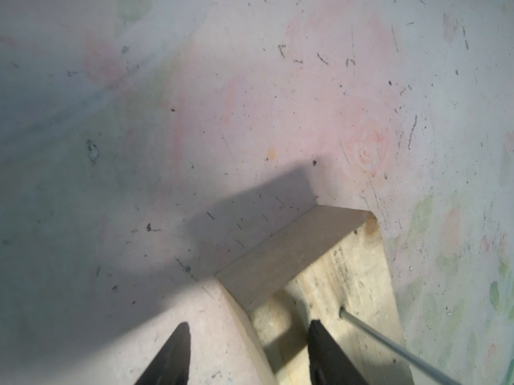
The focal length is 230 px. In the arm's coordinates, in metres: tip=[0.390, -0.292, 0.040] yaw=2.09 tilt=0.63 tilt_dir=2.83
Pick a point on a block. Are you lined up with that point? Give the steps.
Block: at (351, 278)
Where the gripper would land, going straight down: (247, 325)
Error right in the image ≈ 0.047 m
Error up in the image ≈ 0.015 m
Image right, in the arm's axes = (cos(yaw), sin(yaw)) = (cos(2.09), sin(2.09)) = (-0.496, 0.868)
Image up, in the arm's axes = (-sin(yaw), cos(yaw)) = (-0.868, -0.496)
Move = error right × image right + error up × image up = 0.047 × (-0.496, 0.868) + 0.015 × (-0.868, -0.496) = (-0.036, 0.033) m
New position = tip + move = (0.390, -0.292) + (-0.036, 0.033) = (0.354, -0.259) m
Distance to move = √((-0.036)² + 0.033²) = 0.049 m
Lined up (within 0.02 m)? 0.049 ≥ 0.02, so no
